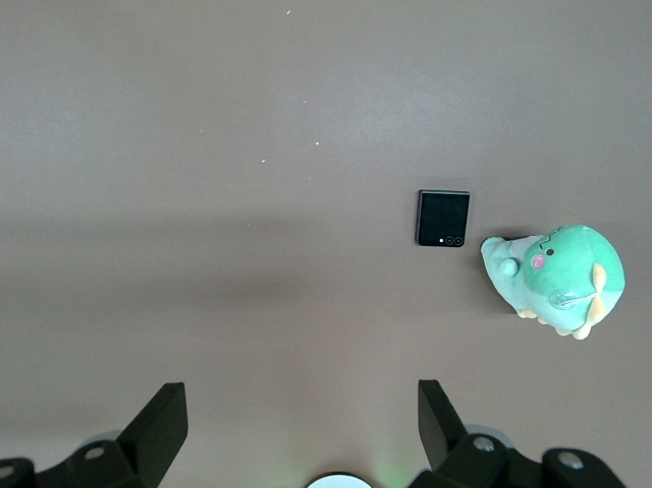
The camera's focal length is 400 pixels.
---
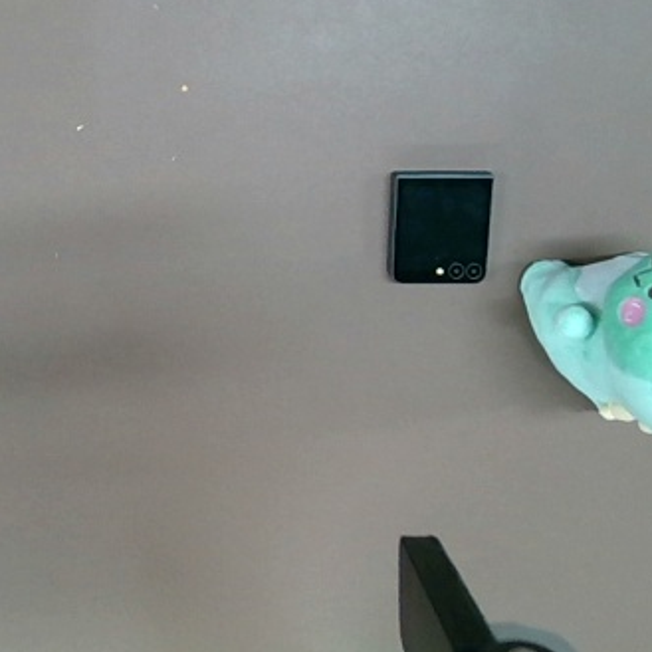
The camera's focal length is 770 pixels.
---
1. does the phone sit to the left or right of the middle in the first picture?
Right.
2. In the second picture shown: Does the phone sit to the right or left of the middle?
Right.
